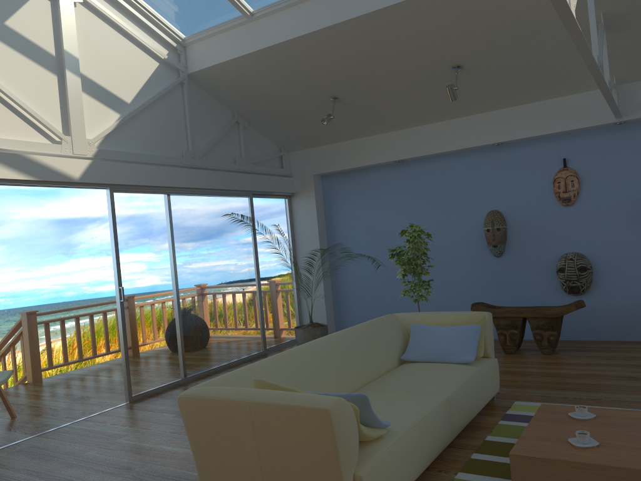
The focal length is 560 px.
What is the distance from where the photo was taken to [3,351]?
21.9ft

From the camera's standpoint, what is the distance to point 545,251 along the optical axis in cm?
605

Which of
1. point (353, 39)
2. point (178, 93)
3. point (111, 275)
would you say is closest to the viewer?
point (353, 39)

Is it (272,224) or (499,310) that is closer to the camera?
(499,310)

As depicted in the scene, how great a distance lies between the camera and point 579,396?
404 centimetres

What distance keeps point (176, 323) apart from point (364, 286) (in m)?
2.62

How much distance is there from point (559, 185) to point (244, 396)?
467 cm

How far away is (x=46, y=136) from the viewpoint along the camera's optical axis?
15.2 ft

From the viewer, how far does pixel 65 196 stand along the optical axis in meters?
11.0

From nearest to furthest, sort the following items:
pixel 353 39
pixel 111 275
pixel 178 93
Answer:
pixel 353 39 → pixel 178 93 → pixel 111 275

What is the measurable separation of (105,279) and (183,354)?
6.41m

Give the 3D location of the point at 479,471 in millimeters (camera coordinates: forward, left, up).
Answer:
(2917, -837, -1212)

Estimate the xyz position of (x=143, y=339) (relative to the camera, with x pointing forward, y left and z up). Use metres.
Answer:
(5.26, 1.68, -0.93)

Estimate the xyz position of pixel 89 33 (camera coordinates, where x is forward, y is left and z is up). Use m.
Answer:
(5.07, 2.11, 1.89)

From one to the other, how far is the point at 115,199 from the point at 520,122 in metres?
4.21

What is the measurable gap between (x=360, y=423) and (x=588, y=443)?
1128 millimetres

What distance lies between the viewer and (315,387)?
10.5 feet

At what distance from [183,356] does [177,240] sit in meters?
1.19

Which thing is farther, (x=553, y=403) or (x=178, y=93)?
(x=178, y=93)

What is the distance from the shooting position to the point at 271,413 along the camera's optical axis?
2.36 metres

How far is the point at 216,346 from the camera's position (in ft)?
20.0

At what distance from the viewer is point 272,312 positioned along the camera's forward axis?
7.07 meters

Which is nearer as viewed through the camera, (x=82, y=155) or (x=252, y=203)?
(x=82, y=155)
